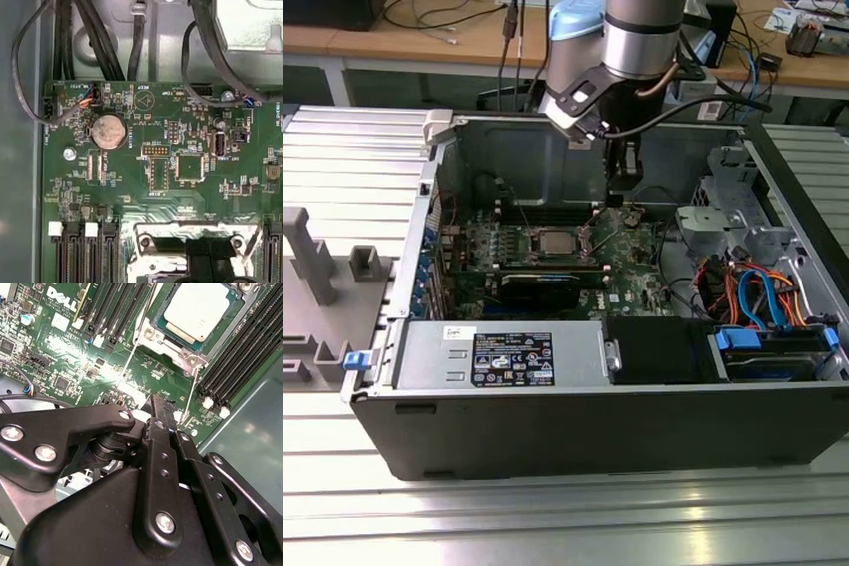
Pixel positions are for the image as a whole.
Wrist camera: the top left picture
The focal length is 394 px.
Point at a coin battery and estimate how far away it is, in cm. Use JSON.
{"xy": [107, 130], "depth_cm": 23.1}
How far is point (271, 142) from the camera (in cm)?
24.0
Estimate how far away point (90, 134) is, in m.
0.230
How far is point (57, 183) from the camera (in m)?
0.237
